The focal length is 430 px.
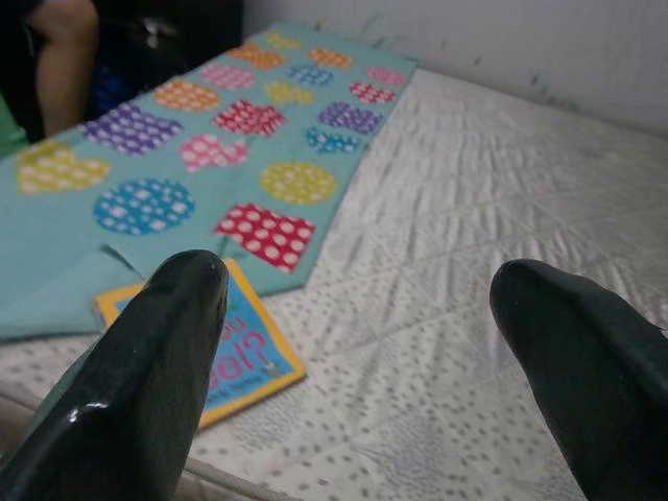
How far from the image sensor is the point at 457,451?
409mm

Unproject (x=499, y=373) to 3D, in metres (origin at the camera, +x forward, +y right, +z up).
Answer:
(0.490, 0.185, -0.141)

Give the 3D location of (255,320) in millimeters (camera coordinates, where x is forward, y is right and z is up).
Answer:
(473, -95, -77)

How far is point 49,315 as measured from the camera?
1.399 feet

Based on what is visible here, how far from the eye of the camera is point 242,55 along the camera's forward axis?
1.070 metres

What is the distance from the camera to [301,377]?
1.434 ft

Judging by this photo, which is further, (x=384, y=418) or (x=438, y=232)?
(x=438, y=232)

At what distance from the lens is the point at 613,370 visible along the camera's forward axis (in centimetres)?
6.3

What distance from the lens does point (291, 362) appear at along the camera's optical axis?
44.5 cm

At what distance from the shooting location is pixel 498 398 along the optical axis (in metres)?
0.464

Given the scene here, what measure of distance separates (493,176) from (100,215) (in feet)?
2.326

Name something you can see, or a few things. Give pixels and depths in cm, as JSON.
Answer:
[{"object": "flat book", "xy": [234, 350], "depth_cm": 44.0}]

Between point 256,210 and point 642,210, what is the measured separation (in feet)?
2.668

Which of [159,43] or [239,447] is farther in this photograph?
[159,43]

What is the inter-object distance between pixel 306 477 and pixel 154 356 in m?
0.356

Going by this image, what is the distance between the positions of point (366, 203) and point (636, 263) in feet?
1.577

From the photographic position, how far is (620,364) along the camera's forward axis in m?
0.062

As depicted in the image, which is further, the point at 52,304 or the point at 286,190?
the point at 286,190
